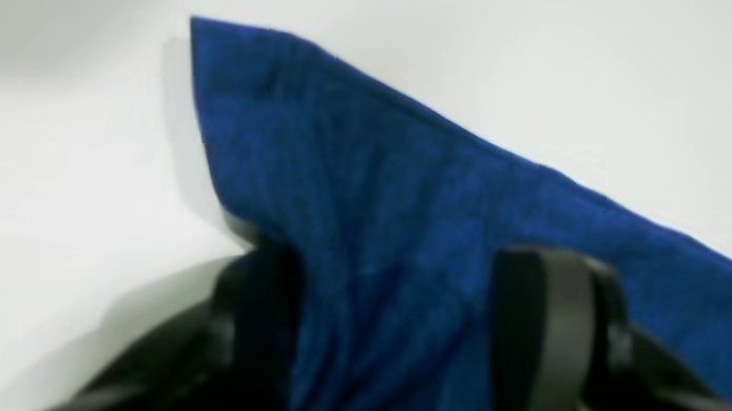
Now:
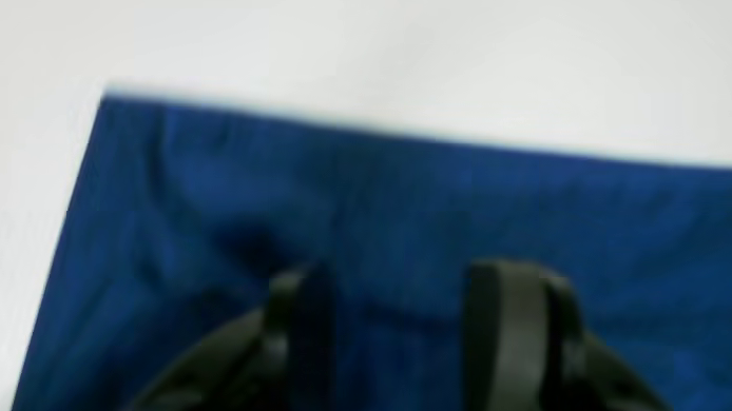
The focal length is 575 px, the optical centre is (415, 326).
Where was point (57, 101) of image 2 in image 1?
out of view
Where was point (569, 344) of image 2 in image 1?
on the gripper
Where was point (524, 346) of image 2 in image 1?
moved
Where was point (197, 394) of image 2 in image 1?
on the gripper
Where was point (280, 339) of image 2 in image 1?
on the gripper
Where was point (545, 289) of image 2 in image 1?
on the gripper
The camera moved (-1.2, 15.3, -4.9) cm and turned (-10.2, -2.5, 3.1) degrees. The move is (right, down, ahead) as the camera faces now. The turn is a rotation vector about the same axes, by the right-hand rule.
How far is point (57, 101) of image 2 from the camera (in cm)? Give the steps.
Same point in image 1: out of view, so can't triangulate
Depth by eye ≈ 14.6 cm
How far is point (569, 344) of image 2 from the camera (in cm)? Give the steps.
Same point in image 1: it moves with the camera, so can't triangulate
Depth by eye ≈ 9.0 cm
